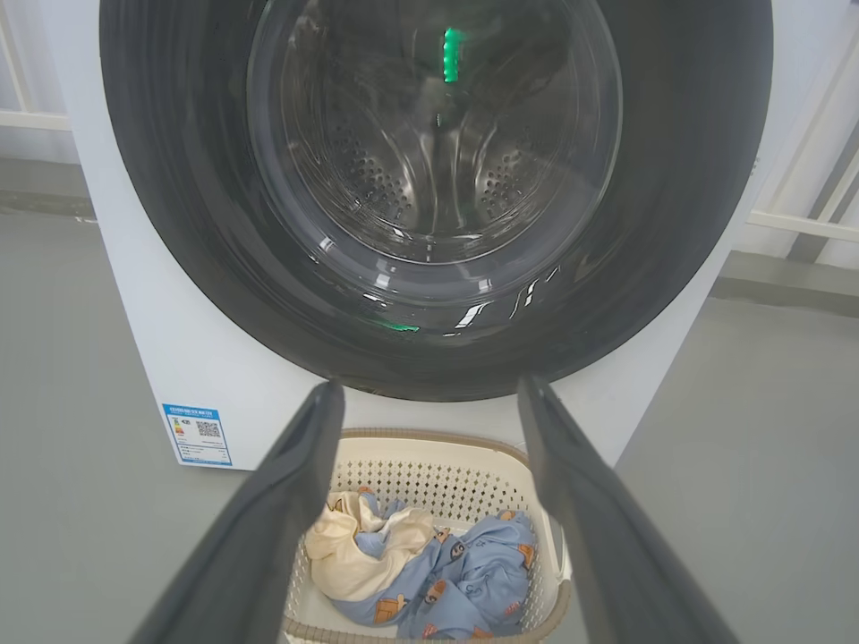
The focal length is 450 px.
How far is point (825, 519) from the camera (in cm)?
64.5
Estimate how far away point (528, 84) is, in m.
0.351
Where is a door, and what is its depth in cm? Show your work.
Pixel: (677, 223)
Endpoints: (140, 201), (737, 201)
Size in the image = 737 - 140 = 597 px
True size ≈ 46.9 cm
Depth = focal length × true size / size in the image = 450 × 46.9 / 597 = 35.4 cm
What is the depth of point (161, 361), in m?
0.478
